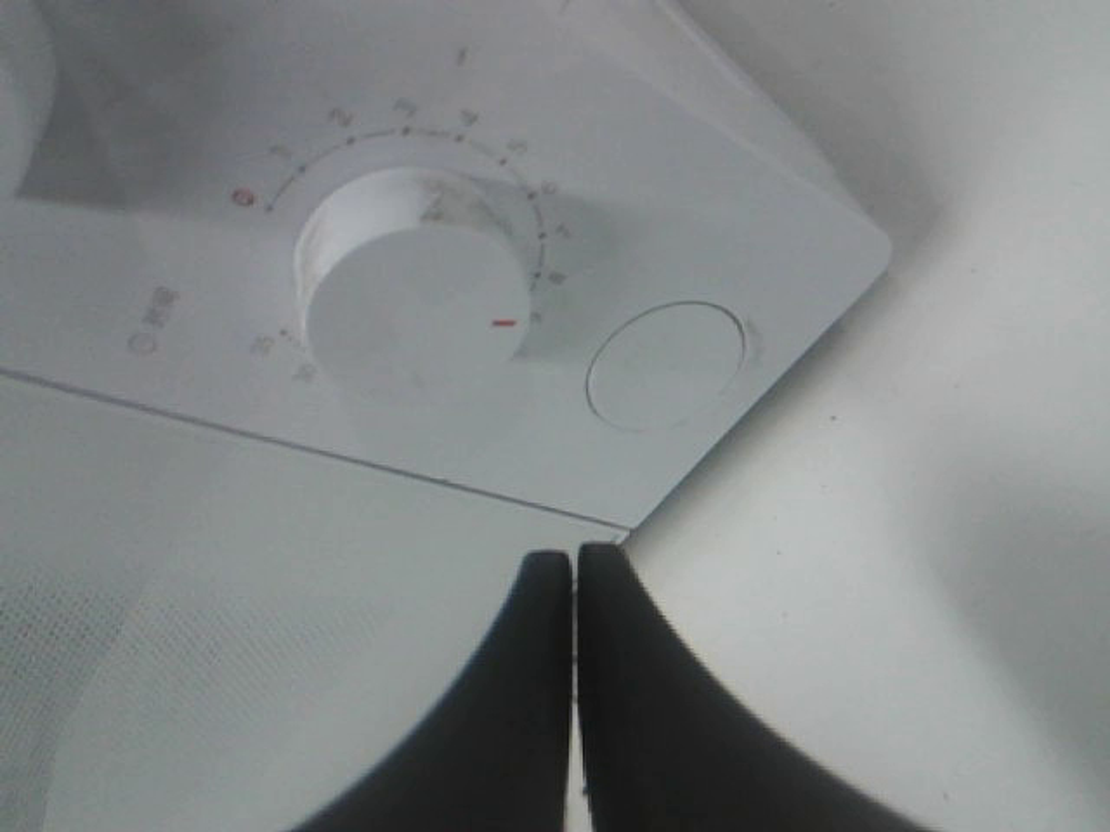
To fit around the round button near (670, 364), the fingers should spread 1.4 inches.
